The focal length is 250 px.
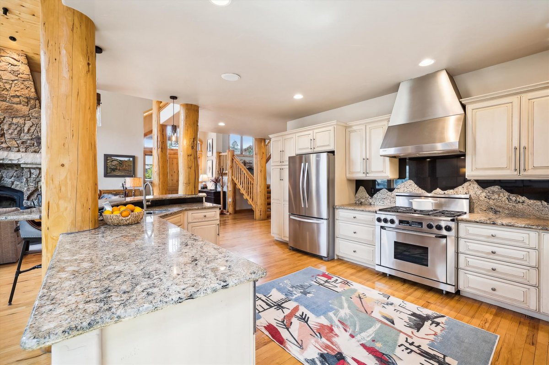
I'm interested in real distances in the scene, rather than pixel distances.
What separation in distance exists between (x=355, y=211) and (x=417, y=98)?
1699 millimetres

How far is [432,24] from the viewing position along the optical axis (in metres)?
2.07

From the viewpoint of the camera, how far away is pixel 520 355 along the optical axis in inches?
70.9

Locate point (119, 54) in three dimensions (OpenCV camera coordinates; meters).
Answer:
(-1.62, -1.34, 2.55)

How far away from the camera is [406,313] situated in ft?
7.67

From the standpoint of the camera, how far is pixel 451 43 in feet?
7.72

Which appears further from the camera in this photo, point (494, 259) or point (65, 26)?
point (494, 259)

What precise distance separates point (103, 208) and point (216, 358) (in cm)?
217

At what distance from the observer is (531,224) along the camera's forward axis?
226 centimetres

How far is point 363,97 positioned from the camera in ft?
12.8

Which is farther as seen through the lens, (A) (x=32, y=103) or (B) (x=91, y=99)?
(A) (x=32, y=103)

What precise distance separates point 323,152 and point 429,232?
1.93 metres

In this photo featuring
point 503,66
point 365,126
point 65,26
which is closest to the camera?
point 65,26

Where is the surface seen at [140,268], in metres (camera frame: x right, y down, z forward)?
(-0.61, 0.39, 1.11)

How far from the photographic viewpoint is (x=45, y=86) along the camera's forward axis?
5.69ft

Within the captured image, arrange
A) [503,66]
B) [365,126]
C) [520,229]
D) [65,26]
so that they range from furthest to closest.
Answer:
1. [365,126]
2. [503,66]
3. [520,229]
4. [65,26]

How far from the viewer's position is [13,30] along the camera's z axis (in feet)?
10.3

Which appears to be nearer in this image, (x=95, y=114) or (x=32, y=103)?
(x=95, y=114)

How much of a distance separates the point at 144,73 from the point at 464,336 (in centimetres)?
423

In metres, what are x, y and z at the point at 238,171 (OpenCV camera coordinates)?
(-1.27, -0.38, 8.57)

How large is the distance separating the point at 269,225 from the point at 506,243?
4.91 m

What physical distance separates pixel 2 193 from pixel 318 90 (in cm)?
527

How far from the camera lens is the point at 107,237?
169 centimetres
